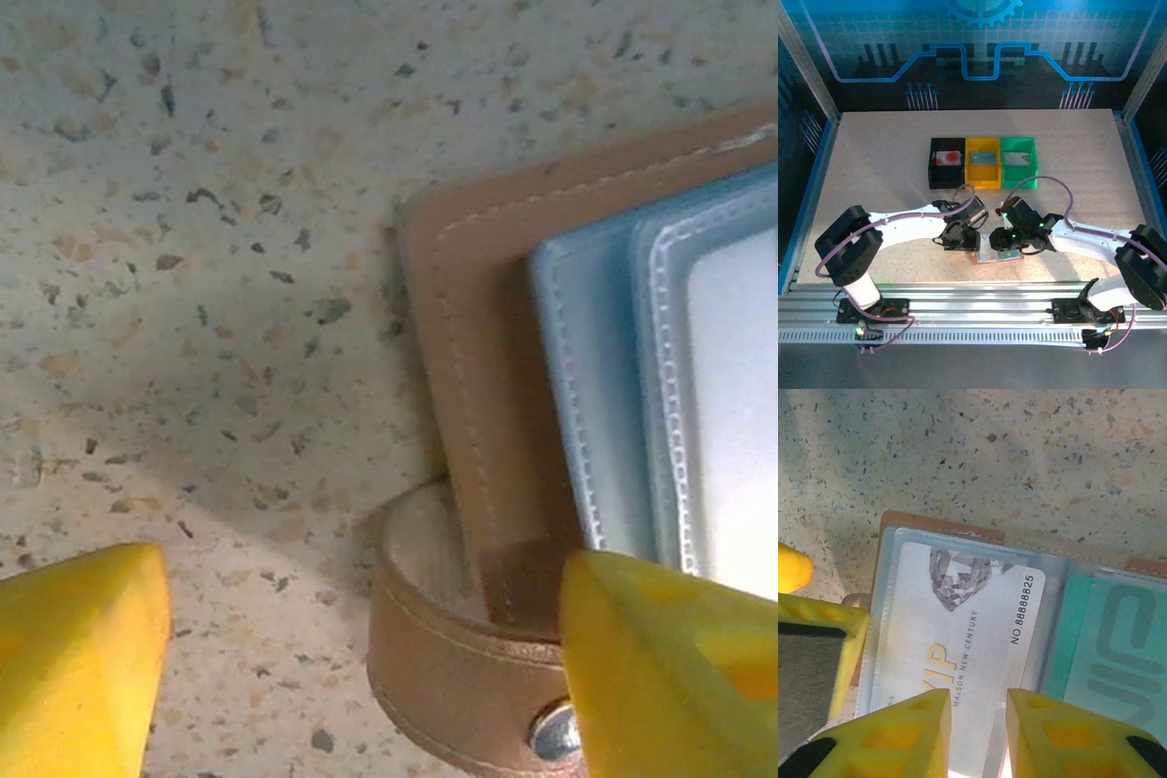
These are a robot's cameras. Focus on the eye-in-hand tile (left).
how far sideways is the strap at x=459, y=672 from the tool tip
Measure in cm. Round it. Right: 1 cm.
